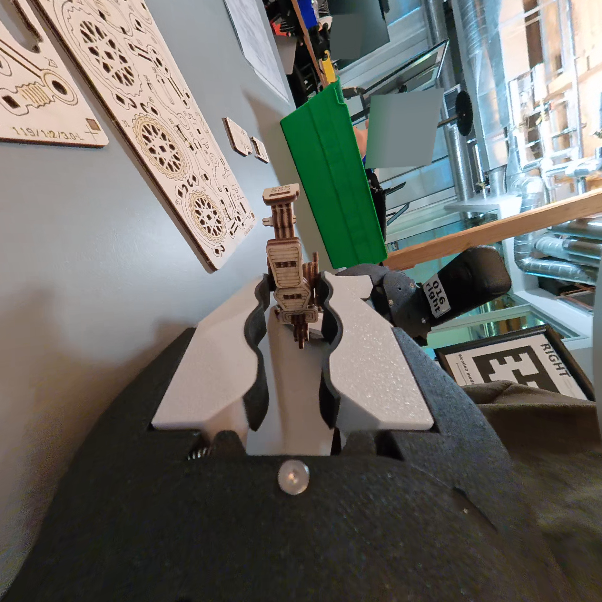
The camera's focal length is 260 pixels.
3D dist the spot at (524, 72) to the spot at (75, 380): 5.28 metres
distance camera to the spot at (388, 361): 0.08 metres
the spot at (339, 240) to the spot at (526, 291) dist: 4.58 metres
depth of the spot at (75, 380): 0.08 metres
